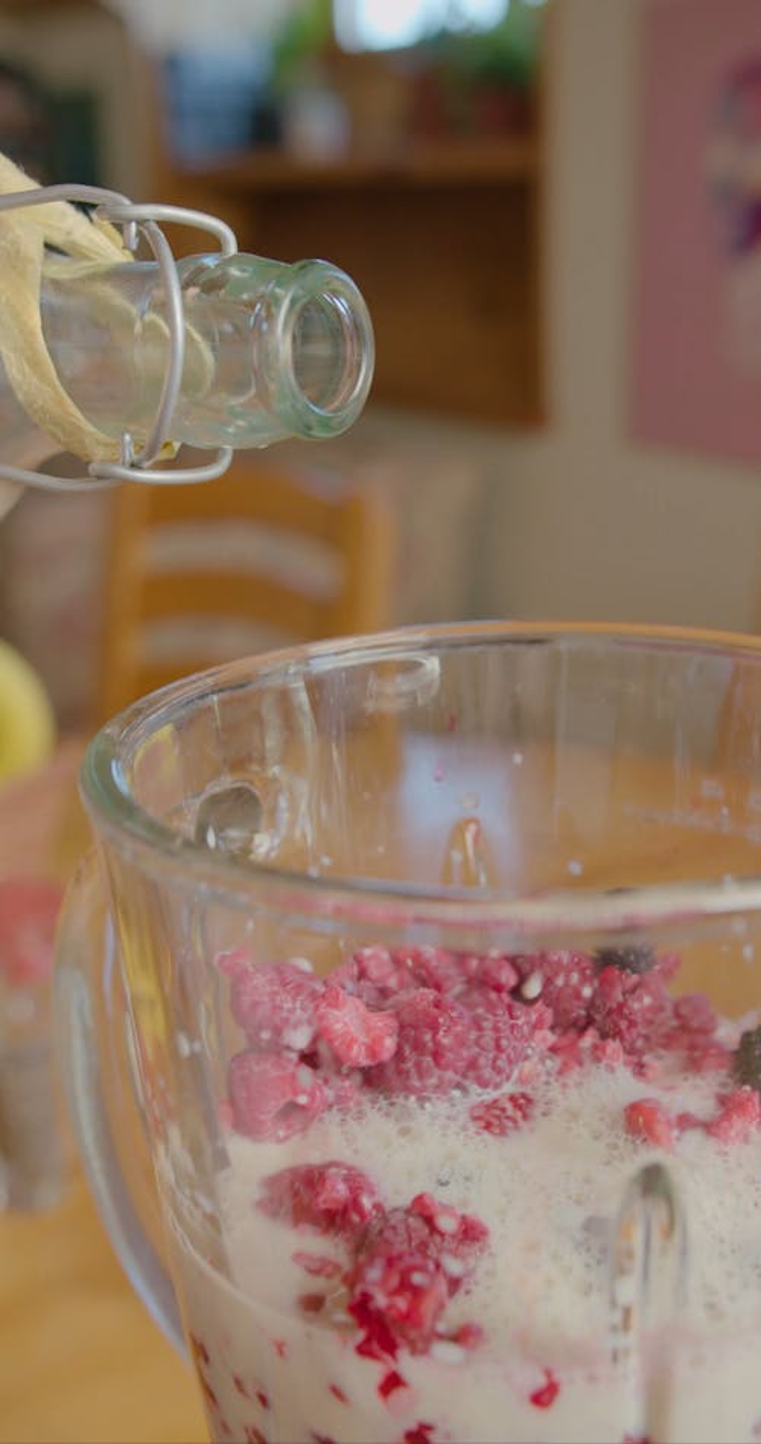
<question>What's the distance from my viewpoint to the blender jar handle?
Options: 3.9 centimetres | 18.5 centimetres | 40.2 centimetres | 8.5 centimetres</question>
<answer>40.2 centimetres</answer>
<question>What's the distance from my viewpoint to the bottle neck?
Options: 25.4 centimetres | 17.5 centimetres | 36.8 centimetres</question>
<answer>36.8 centimetres</answer>
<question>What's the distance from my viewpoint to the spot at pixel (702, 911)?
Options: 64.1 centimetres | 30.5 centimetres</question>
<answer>30.5 centimetres</answer>
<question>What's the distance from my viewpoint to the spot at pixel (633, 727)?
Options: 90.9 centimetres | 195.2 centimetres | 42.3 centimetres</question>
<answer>42.3 centimetres</answer>
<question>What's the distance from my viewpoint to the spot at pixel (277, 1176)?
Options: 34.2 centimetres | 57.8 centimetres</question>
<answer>34.2 centimetres</answer>
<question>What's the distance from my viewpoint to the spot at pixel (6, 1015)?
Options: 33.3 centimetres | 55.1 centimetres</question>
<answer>55.1 centimetres</answer>
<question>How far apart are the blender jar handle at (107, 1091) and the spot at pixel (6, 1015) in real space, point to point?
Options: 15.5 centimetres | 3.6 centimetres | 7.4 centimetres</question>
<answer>15.5 centimetres</answer>
